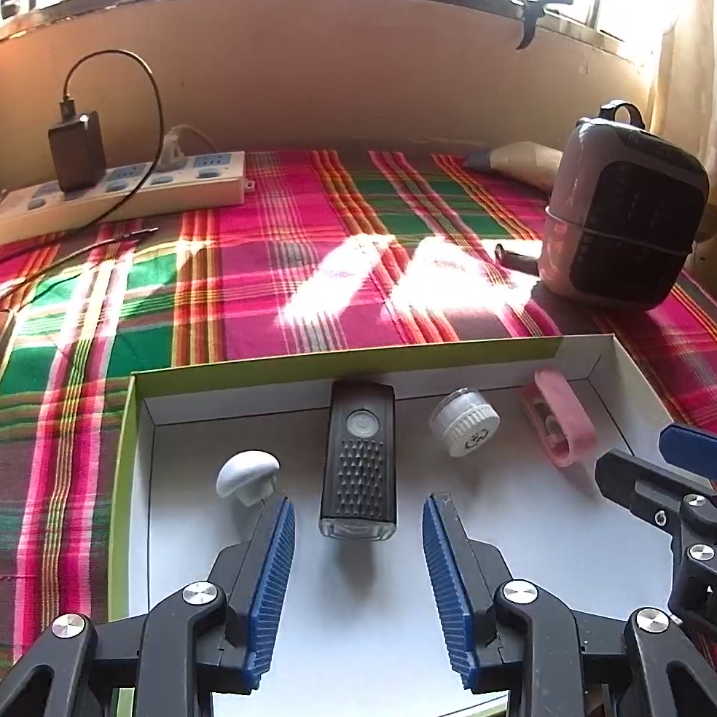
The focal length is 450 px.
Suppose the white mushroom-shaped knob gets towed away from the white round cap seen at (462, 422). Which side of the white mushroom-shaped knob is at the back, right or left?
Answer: Right.
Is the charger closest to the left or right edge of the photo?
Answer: Left.
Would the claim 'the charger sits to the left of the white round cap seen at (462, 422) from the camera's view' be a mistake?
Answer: No.
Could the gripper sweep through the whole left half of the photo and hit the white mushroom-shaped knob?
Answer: Yes.
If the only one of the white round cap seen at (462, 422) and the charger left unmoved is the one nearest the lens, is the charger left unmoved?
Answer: No.
